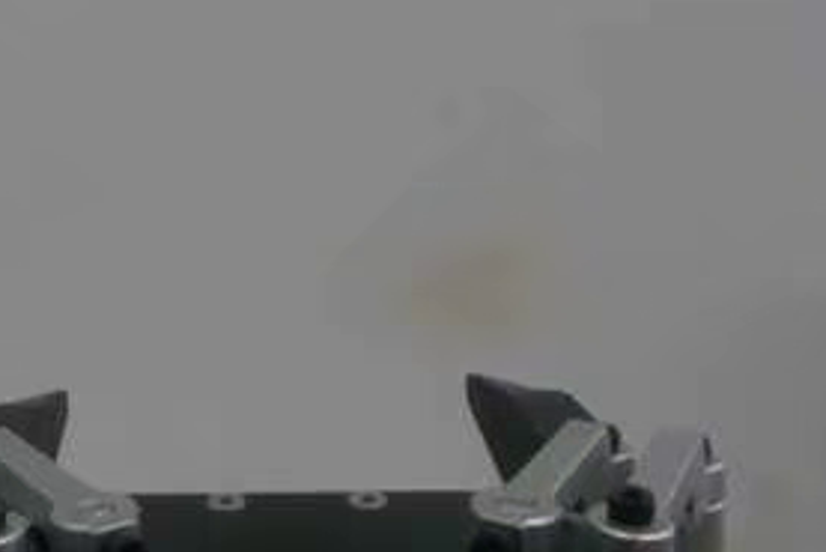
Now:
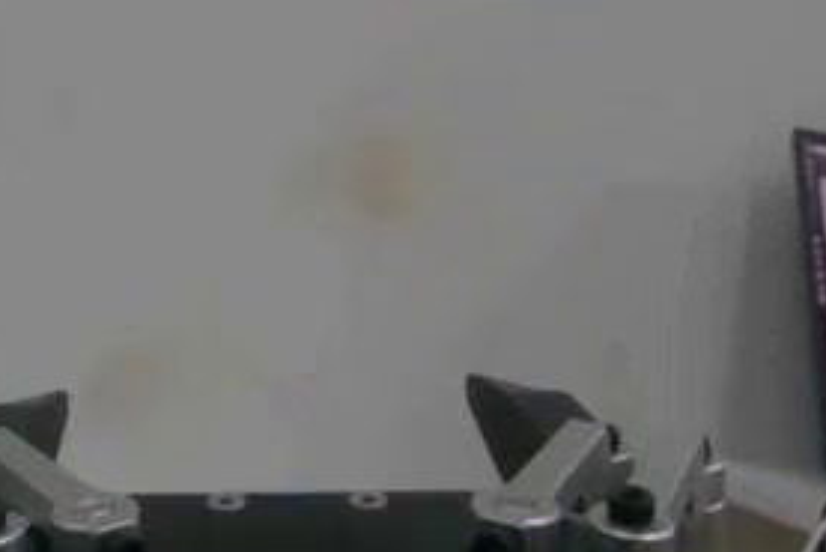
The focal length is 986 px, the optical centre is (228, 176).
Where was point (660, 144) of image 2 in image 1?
[808, 248]
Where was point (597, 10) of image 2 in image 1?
[727, 101]
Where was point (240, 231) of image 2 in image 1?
[337, 357]
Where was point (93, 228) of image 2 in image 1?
[178, 356]
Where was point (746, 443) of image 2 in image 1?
out of view
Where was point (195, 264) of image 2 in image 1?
[289, 394]
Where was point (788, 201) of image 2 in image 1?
out of view
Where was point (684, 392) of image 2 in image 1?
out of view
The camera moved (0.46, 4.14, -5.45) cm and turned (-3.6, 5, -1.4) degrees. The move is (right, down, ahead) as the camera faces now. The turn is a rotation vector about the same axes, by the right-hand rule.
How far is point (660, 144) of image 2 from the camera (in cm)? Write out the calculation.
In image 1: (808, 248)
Lens distortion: small
Without the rotation = (808, 248) rotated by (3.6, -5, 1.4) degrees = (695, 196)
Disparity in y = 196 - 144 = 52 px
Pixels from centre = 196 - 176 = 20 px
Depth = (focal length * move down - pixels from centre * move ahead) / disparity = (986 * 4.14 - 20 * (-5.45)) / 52 = (4082.04 - (-109)) / 52 = 4191.04 / 52 = 80.6 cm
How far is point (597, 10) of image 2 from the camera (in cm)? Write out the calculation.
In image 1: (727, 101)
Lens distortion: small
Without the rotation = (727, 101) rotated by (3.6, -5, 1.4) degrees = (628, 53)
Disparity in y = 53 - 10 = 43 px
Pixels from centre = 53 - 176 = -123 px
Depth = (focal length * move down - pixels from centre * move ahead) / disparity = (986 * 4.14 - (-123) * (-5.45)) / 43 = (4082.04 - 670.35) / 43 = 3411.69 / 43 = 79.3 cm
